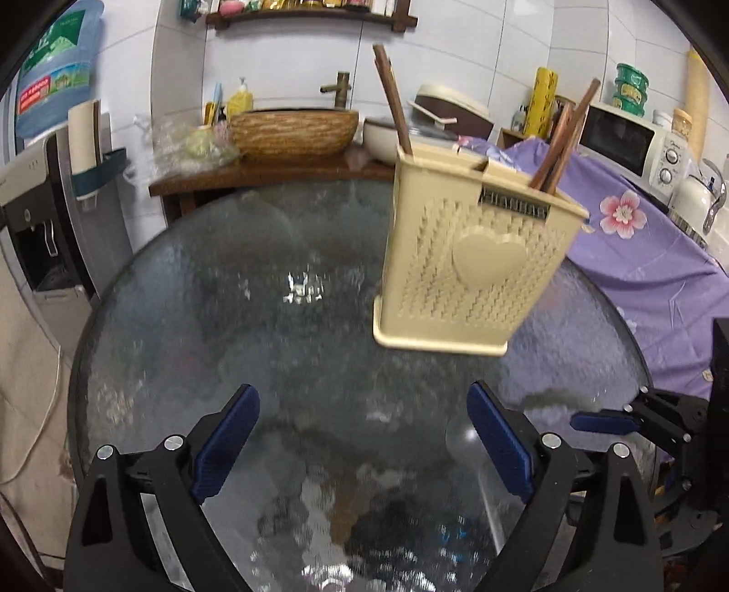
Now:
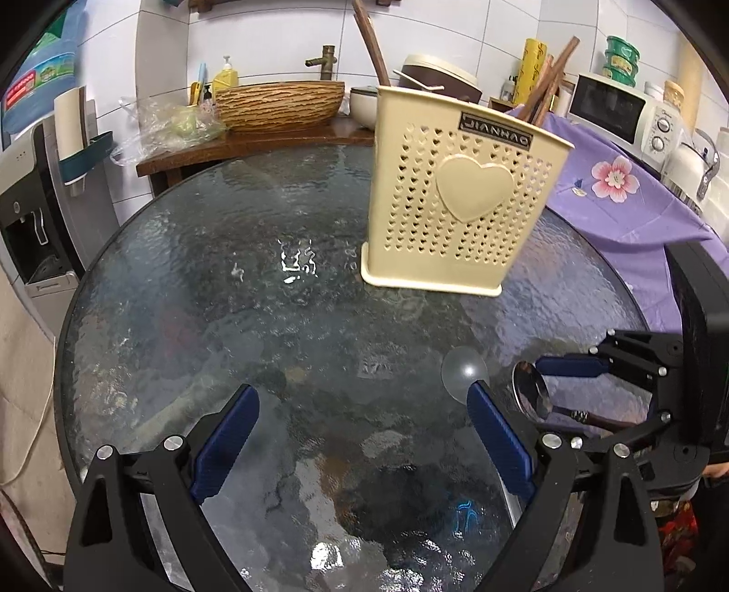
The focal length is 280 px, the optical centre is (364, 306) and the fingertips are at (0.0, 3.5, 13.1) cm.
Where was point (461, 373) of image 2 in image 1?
[464, 437]
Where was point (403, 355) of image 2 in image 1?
[410, 407]
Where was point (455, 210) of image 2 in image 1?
[468, 279]
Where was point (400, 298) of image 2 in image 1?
[410, 356]
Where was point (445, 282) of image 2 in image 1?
[454, 343]
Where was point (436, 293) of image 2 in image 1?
[445, 353]
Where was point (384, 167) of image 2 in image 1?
[402, 239]
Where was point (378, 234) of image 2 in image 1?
[392, 299]
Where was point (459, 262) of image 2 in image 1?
[469, 326]
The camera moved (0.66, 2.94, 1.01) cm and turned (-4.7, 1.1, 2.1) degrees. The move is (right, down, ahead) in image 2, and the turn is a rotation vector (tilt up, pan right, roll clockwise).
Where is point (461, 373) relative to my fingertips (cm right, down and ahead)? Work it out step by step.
Match in image 1: (464, 437)
Lens distortion: too large to triangulate
Estimated depth ≈ 18.4 cm
Right of the camera ≈ 6.9 cm
Down from the camera ≈ 4.7 cm
Offset = (right, down, depth) - fingertips = (6.9, 4.7, 18.4) - (0.0, 3.5, 13.1) = (6.9, 1.2, 5.3) cm
Between the fingers? no
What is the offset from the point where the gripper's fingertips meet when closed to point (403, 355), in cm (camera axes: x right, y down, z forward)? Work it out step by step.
Match in image 1: (410, 407)
Lens distortion: too large to triangulate
Estimated depth ≈ 19.3 cm
Right of the camera = (x - centre x) * depth / focal length = (403 - 364) * 19.3 / 280 = 2.7 cm
Down from the camera = (y - centre y) * depth / focal length = (355 - 306) * 19.3 / 280 = 3.4 cm
Offset = (right, down, depth) - fingertips = (2.7, 3.4, 19.3) - (0.0, 3.5, 13.1) = (2.7, -0.1, 6.2) cm
Between the fingers? no
